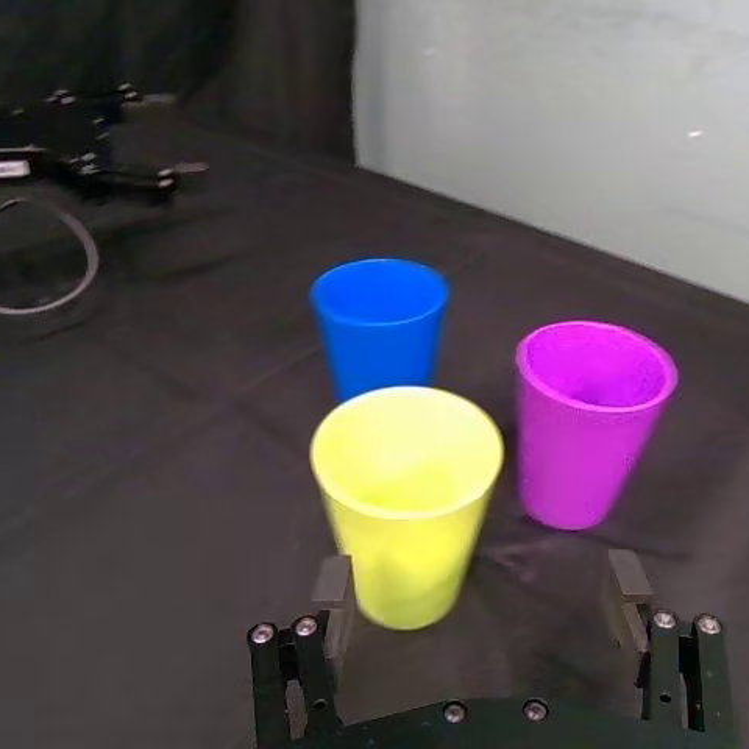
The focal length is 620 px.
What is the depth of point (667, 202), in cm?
73.7
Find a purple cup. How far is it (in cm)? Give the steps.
Position in the image: (595, 383)
Opposite edges: (596, 323), (596, 523)
Size in the image = 523 − 323 = 200 px
True size ≈ 9.2 cm
Distance from the camera = focal length × true size ÷ size in the image = 620 × 9.2 ÷ 200 = 28.5 cm
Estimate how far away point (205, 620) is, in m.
0.244
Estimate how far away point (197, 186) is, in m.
0.399
